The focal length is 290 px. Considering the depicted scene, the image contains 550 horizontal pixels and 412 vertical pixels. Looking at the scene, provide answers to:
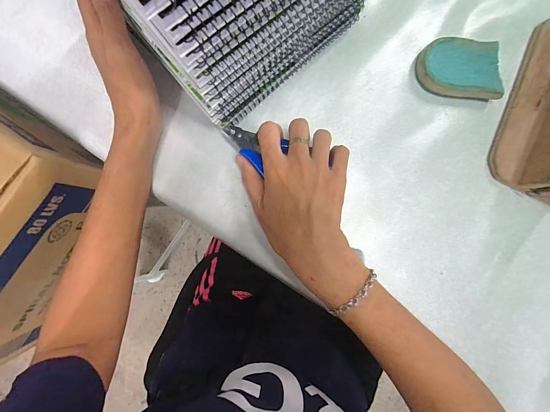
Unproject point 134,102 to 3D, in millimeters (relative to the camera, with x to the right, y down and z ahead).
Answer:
(-122, -90, 249)

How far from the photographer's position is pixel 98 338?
0.28 meters

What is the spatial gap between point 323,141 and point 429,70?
0.14 m

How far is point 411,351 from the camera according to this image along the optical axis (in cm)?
23.2

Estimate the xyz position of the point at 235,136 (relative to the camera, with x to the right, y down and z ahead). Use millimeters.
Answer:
(-40, -70, 287)

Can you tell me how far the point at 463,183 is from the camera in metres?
0.31

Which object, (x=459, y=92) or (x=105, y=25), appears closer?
(x=105, y=25)

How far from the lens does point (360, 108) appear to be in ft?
1.02

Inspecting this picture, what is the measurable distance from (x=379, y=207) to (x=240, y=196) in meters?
0.15

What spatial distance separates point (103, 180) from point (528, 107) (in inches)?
17.39

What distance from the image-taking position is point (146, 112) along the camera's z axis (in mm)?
256

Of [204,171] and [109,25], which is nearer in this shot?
[109,25]

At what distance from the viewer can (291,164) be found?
0.26m

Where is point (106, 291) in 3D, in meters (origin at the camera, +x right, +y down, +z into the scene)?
(-0.163, 0.083, 0.276)

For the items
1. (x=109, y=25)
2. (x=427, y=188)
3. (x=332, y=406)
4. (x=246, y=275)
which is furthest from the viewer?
(x=246, y=275)

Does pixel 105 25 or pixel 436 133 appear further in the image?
pixel 436 133

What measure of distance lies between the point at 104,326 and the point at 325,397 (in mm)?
232

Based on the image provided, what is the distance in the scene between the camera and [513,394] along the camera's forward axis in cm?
30.3

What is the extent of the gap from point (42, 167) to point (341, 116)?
0.988ft

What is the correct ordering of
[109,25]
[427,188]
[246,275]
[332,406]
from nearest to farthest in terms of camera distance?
1. [109,25]
2. [332,406]
3. [427,188]
4. [246,275]

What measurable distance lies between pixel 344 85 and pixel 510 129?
0.19 meters

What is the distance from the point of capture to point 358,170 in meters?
0.31

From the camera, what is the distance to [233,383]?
0.920ft
